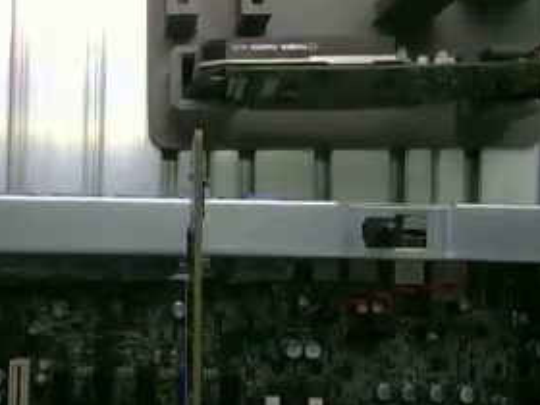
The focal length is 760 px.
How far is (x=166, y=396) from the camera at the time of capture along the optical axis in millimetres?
361

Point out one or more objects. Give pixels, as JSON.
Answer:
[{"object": "ram", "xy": [199, 350]}]

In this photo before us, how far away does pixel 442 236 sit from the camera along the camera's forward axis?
238mm

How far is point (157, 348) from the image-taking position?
14.31 inches

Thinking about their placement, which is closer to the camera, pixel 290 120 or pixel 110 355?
pixel 110 355

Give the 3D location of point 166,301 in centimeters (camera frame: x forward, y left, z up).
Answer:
(36.7, 5.0, -4.9)

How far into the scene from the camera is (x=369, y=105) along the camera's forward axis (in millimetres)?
384

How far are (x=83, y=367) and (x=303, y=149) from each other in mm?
159

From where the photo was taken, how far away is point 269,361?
372mm

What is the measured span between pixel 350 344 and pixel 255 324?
48 mm

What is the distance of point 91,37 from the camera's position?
1.284 ft

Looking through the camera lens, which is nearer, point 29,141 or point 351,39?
point 351,39

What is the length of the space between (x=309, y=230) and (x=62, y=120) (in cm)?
19.9

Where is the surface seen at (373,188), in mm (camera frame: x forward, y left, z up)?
(412, -52, 7)

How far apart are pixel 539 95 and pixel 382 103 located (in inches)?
2.77

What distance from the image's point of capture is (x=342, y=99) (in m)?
0.37

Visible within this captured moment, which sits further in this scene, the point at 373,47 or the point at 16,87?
the point at 16,87

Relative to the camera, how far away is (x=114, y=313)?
0.36 meters
